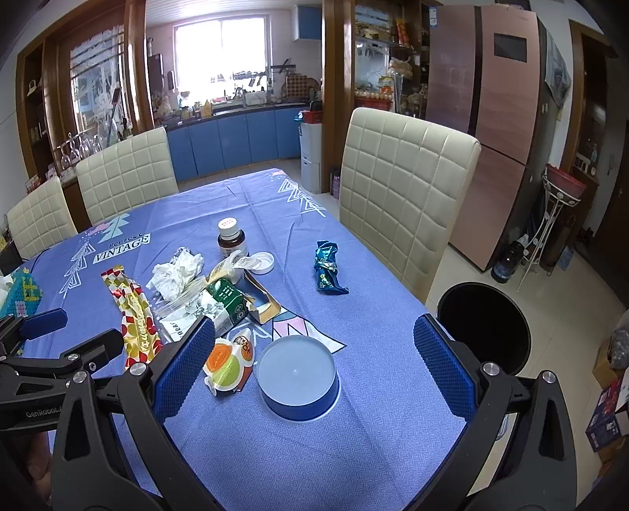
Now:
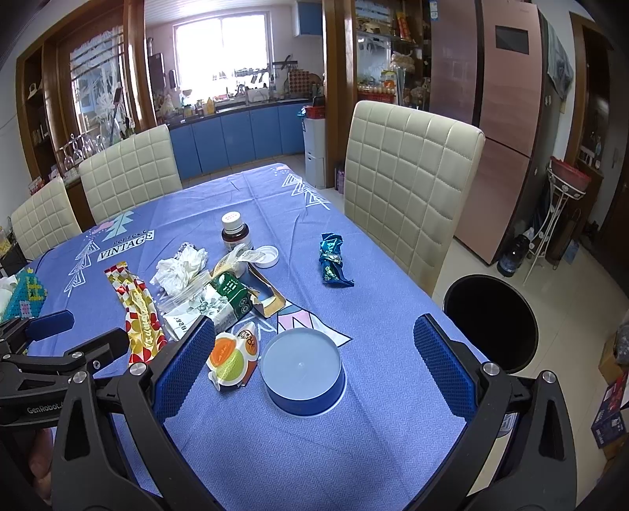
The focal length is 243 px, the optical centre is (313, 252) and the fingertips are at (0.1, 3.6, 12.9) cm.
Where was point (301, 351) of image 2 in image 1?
[296, 357]
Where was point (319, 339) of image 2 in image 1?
[313, 346]
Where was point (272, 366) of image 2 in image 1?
[267, 371]
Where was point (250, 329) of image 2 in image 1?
[246, 335]
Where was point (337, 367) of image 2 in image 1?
[331, 374]
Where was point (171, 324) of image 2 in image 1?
[167, 329]
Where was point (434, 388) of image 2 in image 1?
[427, 393]
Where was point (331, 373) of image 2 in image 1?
[325, 379]
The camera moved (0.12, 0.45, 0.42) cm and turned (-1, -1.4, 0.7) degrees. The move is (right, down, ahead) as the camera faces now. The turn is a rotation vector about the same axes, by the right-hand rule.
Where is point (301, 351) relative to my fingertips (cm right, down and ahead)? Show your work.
In image 1: (296, 357)
Lens distortion: small
Corrected for the turn = (296, 357) rotated by (1, 1.4, -0.7) degrees = (303, 352)
Shift in x = 303 - 301 = 2 px, too small to triangulate
Depth by eye: about 19.9 cm
Right of the camera: about -1.0 cm
Down from the camera: about 8.6 cm
Offset = (right, down, depth) - fingertips = (-1.0, 8.6, 19.9) - (0.1, 3.6, 12.9) = (-1.1, 5.0, 7.0) cm
Between the fingers? no
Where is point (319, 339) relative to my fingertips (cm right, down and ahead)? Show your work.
In image 1: (313, 346)
Lens distortion: small
Corrected for the turn = (313, 346) rotated by (1, 1.4, -0.7) degrees = (320, 341)
Shift in y = 341 - 339 = 2 px, too small to triangulate
Depth by eye: about 20.7 cm
Right of the camera: about 0.5 cm
Down from the camera: about 7.8 cm
Offset = (right, down, depth) - fingertips = (0.5, 7.8, 20.7) - (0.1, 3.6, 12.9) = (0.4, 4.2, 7.8) cm
Between the fingers? no
